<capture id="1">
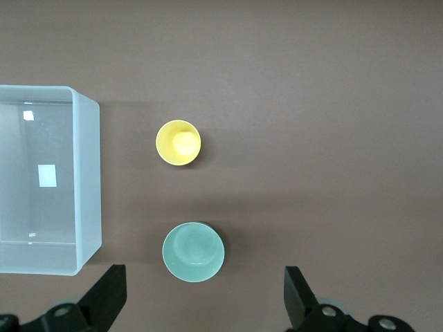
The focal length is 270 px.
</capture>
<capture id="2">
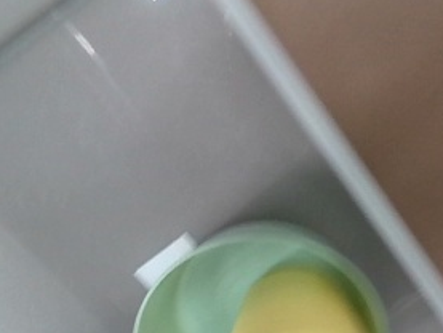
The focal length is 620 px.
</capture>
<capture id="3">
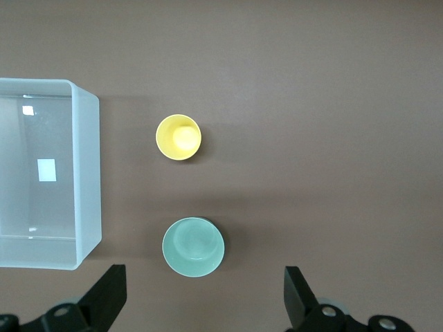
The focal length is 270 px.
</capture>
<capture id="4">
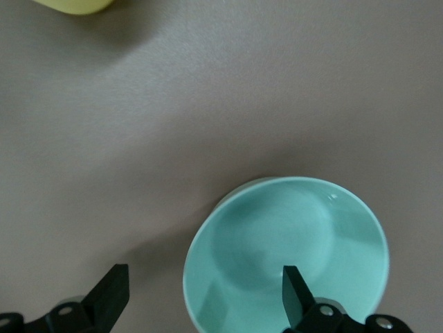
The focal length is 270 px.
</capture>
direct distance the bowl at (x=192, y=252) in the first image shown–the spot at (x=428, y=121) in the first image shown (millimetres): 542
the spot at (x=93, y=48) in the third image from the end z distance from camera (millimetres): 309
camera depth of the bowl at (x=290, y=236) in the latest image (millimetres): 197
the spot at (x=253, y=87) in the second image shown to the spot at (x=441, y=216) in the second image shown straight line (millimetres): 120
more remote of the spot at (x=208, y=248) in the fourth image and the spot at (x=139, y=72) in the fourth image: spot at (x=208, y=248) in the fourth image
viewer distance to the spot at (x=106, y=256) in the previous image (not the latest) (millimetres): 567
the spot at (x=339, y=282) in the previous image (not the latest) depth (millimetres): 562
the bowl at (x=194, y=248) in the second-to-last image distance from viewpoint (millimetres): 561
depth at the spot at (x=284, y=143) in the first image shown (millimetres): 534
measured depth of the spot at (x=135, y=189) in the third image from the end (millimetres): 327
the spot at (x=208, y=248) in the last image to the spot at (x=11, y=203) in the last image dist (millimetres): 133
